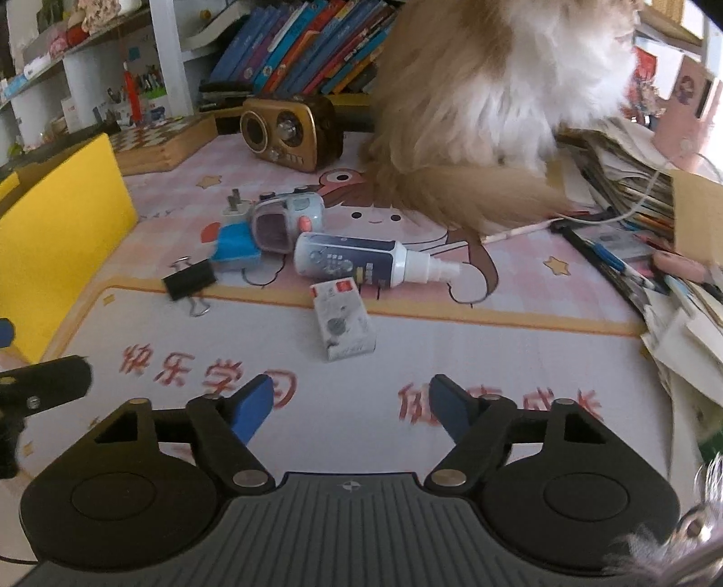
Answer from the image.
Please identify which of the black binder clip at <190, 280> and the wooden chessboard box at <158, 140> is nearest the camera.
(A) the wooden chessboard box
(B) the black binder clip

B

Need depth of the white plug at <235, 208> from the camera.
(A) 10.9 inches
(B) 16.5 inches

A

At what distance from the camera does the spot at pixel <323, 402> appear?
(A) 12.6 inches
(B) 21.9 inches
(C) 7.3 inches
(D) 37.9 inches

C

Between the white plug at <235, 208> and the small white carton at <344, 323>, what's the distance?
(A) 6.0 inches
(B) 12.2 inches

A

Guess how far the white spray bottle at <357, 258> is from the lens.
(A) 8.8 inches
(B) 5.6 inches

A

Would you say the small white carton at <344, 323> or the spot at pixel <138, 174> is farther from the camera?
(A) the spot at pixel <138, 174>
(B) the small white carton at <344, 323>

A

